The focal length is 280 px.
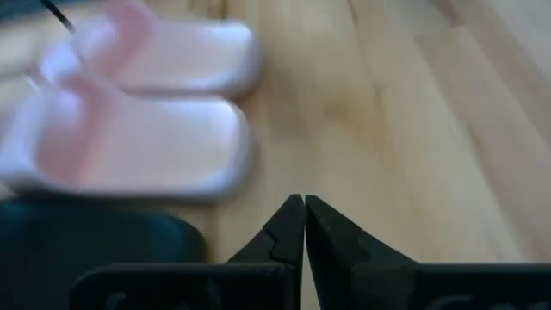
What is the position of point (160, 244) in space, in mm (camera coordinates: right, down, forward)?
(-71, 53, 169)

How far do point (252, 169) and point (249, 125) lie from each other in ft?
0.14

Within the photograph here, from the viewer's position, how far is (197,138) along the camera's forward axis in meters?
0.21

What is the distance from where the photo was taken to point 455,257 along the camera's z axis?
15.7cm

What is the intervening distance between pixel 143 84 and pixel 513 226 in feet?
0.94

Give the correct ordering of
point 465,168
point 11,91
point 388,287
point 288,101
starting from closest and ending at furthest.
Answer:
1. point 388,287
2. point 465,168
3. point 288,101
4. point 11,91

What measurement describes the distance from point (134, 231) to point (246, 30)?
188 millimetres

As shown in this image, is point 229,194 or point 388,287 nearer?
point 388,287

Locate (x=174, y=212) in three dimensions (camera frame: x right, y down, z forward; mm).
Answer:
(-78, 41, 209)

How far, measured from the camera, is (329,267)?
0.07 metres

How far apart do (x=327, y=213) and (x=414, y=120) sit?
0.15 meters

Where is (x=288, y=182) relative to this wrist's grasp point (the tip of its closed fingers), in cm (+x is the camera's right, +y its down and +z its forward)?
(-0.2, -0.2, 9.1)

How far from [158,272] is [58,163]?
0.755 feet

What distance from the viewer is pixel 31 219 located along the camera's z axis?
0.652 ft

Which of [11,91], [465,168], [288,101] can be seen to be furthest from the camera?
[11,91]

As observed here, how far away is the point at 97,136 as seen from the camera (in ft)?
0.74

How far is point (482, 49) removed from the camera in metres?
0.22

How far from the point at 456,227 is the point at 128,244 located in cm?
20.1

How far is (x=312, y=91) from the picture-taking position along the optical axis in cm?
23.4

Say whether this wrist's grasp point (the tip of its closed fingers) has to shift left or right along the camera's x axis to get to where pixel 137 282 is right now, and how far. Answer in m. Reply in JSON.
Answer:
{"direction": "left", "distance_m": 0.028}

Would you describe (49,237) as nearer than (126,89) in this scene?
Yes

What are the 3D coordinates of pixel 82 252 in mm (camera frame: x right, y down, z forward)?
(-127, 62, 179)

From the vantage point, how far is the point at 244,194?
0.20 metres

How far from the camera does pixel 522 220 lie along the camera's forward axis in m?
0.16

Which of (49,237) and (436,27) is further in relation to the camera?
(436,27)

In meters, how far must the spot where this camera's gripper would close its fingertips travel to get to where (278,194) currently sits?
0.09

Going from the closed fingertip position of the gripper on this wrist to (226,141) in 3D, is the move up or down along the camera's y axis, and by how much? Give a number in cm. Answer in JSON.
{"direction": "up", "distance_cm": 3.1}
